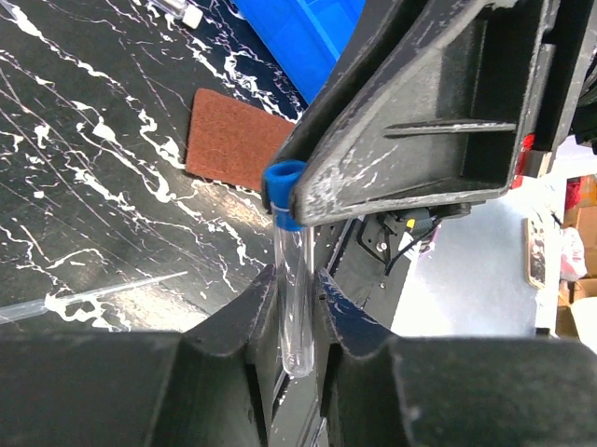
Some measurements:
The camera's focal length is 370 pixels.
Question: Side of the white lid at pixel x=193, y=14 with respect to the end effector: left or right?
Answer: Left

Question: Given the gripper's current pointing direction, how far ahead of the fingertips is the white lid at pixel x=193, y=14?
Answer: 35.5 centimetres

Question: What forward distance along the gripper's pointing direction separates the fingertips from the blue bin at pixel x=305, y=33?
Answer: 36.1 centimetres

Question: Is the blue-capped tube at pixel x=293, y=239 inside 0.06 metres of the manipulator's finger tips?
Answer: Yes

